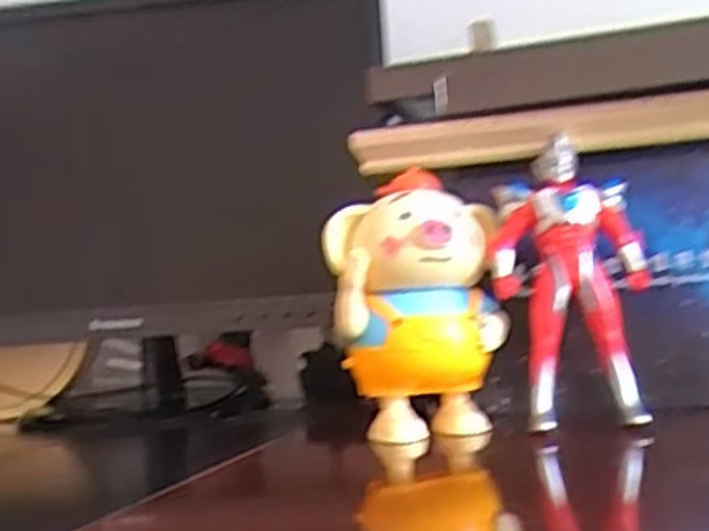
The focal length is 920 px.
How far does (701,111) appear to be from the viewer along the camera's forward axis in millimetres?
543

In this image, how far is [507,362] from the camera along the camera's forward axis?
2.014 ft

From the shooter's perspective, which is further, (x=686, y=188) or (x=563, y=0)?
(x=563, y=0)

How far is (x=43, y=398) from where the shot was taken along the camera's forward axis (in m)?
0.86

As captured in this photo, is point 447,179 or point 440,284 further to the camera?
point 447,179

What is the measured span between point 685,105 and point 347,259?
8.66 inches

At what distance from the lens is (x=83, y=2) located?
0.82 m

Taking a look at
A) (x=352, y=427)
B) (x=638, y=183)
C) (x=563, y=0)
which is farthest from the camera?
(x=563, y=0)

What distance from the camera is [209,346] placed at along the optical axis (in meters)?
0.84

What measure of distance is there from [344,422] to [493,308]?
326mm

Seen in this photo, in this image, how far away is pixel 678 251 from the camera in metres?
0.58

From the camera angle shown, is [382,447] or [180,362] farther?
[180,362]

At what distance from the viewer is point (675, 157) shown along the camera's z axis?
57.8 centimetres

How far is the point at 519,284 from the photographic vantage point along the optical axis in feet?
1.78

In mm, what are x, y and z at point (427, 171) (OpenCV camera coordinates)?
(47, -60, 592)

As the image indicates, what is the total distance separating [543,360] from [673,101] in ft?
0.57

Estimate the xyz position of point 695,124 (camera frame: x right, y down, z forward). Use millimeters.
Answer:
(206, -85, 551)

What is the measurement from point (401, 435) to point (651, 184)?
8.80 inches

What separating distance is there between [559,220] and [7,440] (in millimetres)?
628

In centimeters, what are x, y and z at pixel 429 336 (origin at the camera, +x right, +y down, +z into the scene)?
(4.4, 4.1, 53.8)

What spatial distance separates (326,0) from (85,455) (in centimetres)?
44.6

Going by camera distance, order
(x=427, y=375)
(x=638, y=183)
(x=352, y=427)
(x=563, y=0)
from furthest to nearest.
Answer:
(x=563, y=0) → (x=352, y=427) → (x=638, y=183) → (x=427, y=375)

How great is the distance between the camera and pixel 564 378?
61.9 cm
